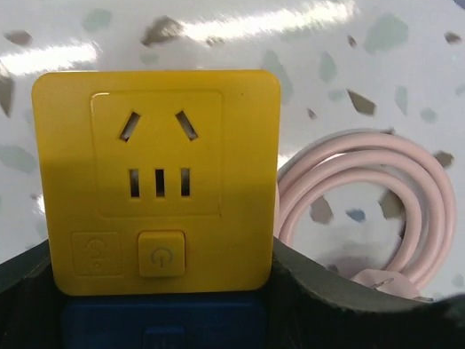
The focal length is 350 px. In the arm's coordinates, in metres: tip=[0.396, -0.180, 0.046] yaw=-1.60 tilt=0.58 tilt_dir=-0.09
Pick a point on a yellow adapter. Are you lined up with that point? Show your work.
Yellow adapter: pixel (158, 159)
Where the gripper would land: (167, 224)
Error right in the picture ≈ -0.002 m
Error up in the picture ≈ 0.043 m
Picture right, in the arm's axes = (cos(yaw), sin(yaw)) = (cos(-1.60), sin(-1.60)) = (-0.029, -1.000)
Picture up, in the arm's axes = (-sin(yaw), cos(yaw)) = (1.000, -0.029)
Move = error right · picture right + error up · picture up = -0.002 · (-0.029, -1.000) + 0.043 · (1.000, -0.029) = (0.043, 0.001) m
New position = tip + move = (0.396, -0.180) + (0.043, 0.001) = (0.439, -0.179) m
Length of the move = √(0.043² + 0.001²) = 0.043 m
Lined up (within 0.02 m)? 0.043 ≥ 0.02, so no
